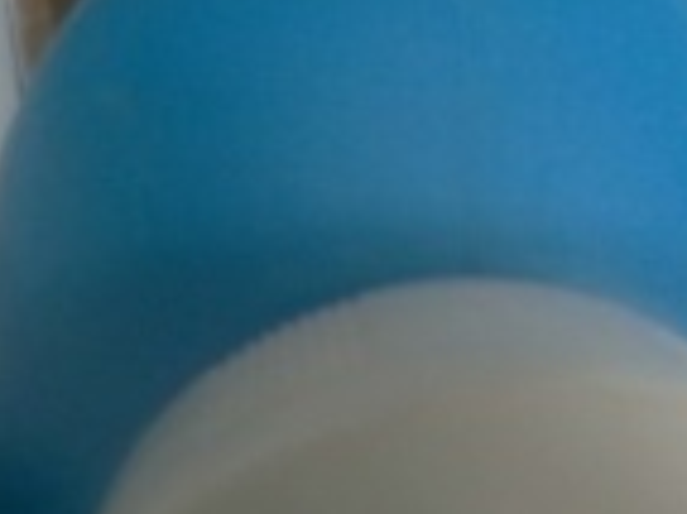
The camera's distance to point x=36, y=31 comes out to one hundred fifty-nine millimetres.
Measured in 3D, the distance from point x=453, y=189 to point x=266, y=180 is fourteen millimetres.
Point x=381, y=69 lies at roughly eighty-three millimetres from the camera.
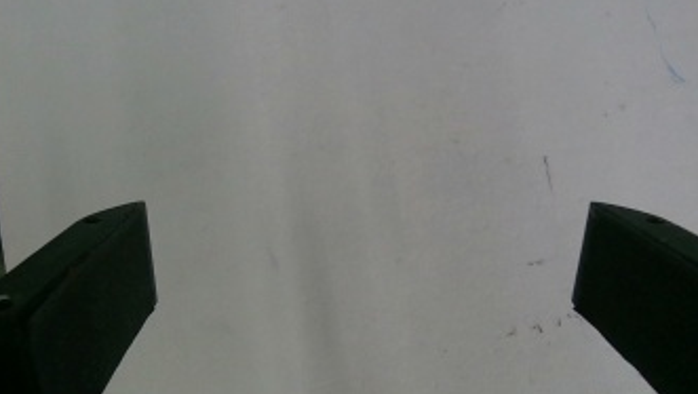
The camera's distance to point x=524, y=253 comes out to two hundred two millimetres.
Measured in 3D, the distance from point x=524, y=253 to point x=313, y=258 is ninety-one millimetres.
Point x=102, y=72 lies at roughly one hundred ninety-four millimetres from the camera.
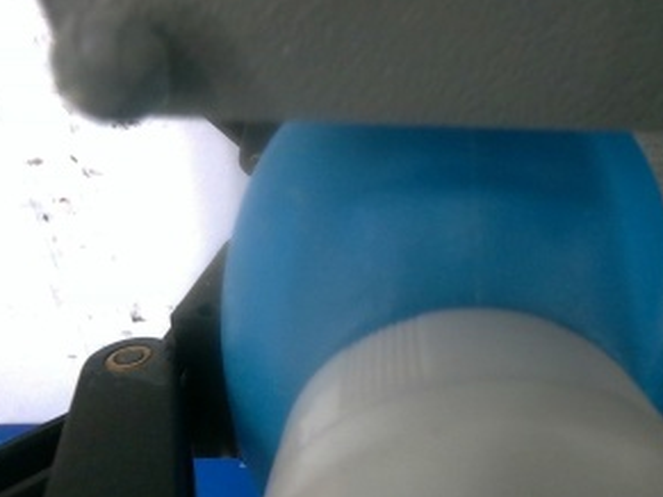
The camera's distance to point x=374, y=181 comes out to seventy-six millimetres.
Measured in 3D, the distance from point x=140, y=413 to point x=390, y=165 is fifty-three millimetres.
Point x=140, y=413 lies at roughly seventy-six millimetres from the camera.
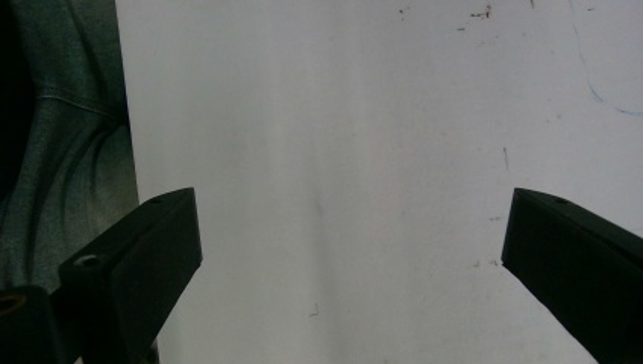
The camera's distance to point x=322, y=301 comes out to two hundred four millimetres.
Measured in 3D, the distance from point x=322, y=301 to point x=163, y=296 is one hundred forty-two millimetres.
Point x=404, y=61 lies at roughly two hundred thirteen millimetres from the camera.
